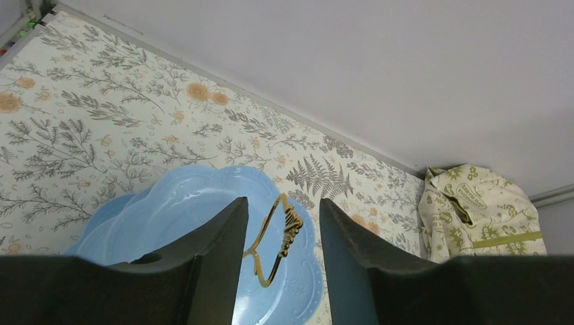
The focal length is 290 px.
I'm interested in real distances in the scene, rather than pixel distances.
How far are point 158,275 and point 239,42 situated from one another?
0.511 metres

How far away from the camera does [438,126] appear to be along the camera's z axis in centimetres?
61.4

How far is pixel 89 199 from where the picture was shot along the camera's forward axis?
36.7 cm

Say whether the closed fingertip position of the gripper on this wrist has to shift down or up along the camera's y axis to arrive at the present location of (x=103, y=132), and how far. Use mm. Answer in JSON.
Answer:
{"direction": "up", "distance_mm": 66}

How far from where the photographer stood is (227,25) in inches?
18.63

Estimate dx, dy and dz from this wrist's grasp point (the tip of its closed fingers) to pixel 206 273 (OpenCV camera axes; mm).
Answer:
(-18, 8, -77)

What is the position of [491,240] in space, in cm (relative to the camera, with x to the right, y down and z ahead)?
(47.0, 17.4, 66.7)

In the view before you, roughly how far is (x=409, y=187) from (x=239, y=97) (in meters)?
0.451

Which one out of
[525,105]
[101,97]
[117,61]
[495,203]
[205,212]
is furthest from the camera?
[495,203]

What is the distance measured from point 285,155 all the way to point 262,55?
0.609 ft

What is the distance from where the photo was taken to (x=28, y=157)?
355mm

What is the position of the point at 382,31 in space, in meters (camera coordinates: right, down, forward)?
(0.147, -0.209, 0.449)

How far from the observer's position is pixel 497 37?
1.425ft

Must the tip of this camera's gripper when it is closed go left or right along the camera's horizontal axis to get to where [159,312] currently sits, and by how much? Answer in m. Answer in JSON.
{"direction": "left", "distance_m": 0.021}

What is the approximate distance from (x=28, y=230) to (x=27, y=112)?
0.158 meters

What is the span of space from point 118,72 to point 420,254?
2.185 feet

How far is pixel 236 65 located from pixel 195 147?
182 mm

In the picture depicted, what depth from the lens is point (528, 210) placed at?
694 millimetres

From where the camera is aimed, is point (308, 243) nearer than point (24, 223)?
Yes

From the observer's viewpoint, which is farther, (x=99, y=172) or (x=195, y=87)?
(x=195, y=87)

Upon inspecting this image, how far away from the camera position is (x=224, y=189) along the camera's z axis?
0.229 metres

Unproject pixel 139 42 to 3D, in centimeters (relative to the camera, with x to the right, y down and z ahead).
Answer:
(-26.1, -21.5, 50.4)

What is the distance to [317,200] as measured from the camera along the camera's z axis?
544 millimetres

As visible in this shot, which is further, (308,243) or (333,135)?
(333,135)

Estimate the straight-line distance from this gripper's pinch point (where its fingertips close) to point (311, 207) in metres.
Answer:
0.389

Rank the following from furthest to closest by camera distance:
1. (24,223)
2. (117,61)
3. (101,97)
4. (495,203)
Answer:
(495,203) → (117,61) → (101,97) → (24,223)

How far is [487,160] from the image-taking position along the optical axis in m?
0.693
